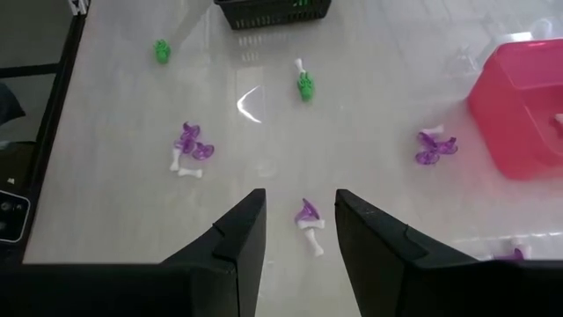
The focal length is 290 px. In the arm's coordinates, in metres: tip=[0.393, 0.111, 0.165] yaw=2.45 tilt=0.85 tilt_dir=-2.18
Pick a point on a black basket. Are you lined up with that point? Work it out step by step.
Black basket: pixel (249, 13)
Going straight down, the gripper lands at: (308, 265)
Gap right in the picture ≈ -0.064 m
Gap up in the picture ≈ 0.295 m
Picture right, in the arm's axes = (cos(yaw), sin(yaw)) = (cos(2.45), sin(2.45)) = (-0.770, 0.638)
Picture up, in the arm's axes = (-sin(yaw), cos(yaw)) = (-0.638, -0.770)
Move = gap right · picture right + gap up · picture up = -0.064 · (-0.770, 0.638) + 0.295 · (-0.638, -0.770) = (-0.139, -0.268) m
Target = tip + move = (0.393, 0.111) + (-0.139, -0.268) = (0.254, -0.157) m
Length of the move = √((-0.139)² + (-0.268)²) = 0.302 m
Lined up (within 0.02 m)? 0.302 ≥ 0.02, so no
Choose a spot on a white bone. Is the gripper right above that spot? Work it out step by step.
White bone: pixel (196, 173)
Going straight down, the gripper lands at: (308, 265)
Gap right in the picture ≈ -0.112 m
Gap up in the picture ≈ 0.089 m
Picture right, in the arm's axes = (cos(yaw), sin(yaw)) = (cos(2.45), sin(2.45)) = (-0.770, 0.638)
Picture up, in the arm's axes = (-sin(yaw), cos(yaw)) = (-0.638, -0.770)
Move = gap right · picture right + gap up · picture up = -0.112 · (-0.770, 0.638) + 0.089 · (-0.638, -0.770) = (0.029, -0.140) m
Target = tip + move = (0.393, 0.111) + (0.029, -0.140) = (0.422, -0.029) m
Length of the move = √(0.029² + (-0.140)²) = 0.143 m
Lined up (within 0.02 m)? 0.143 ≥ 0.02, so no
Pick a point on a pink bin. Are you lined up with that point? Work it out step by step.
Pink bin: pixel (516, 92)
Going straight down, the gripper lands at: (308, 265)
Gap right in the picture ≈ 0.187 m
Gap up in the picture ≈ 0.133 m
Picture right, in the arm's axes = (cos(yaw), sin(yaw)) = (cos(2.45), sin(2.45)) = (-0.770, 0.638)
Picture up, in the arm's axes = (-sin(yaw), cos(yaw)) = (-0.638, -0.770)
Move = gap right · picture right + gap up · picture up = 0.187 · (-0.770, 0.638) + 0.133 · (-0.638, -0.770) = (-0.229, 0.017) m
Target = tip + move = (0.393, 0.111) + (-0.229, 0.017) = (0.164, 0.128) m
Length of the move = √((-0.229)² + 0.017²) = 0.230 m
Lined up (within 0.02 m)? 0.230 ≥ 0.02, so no
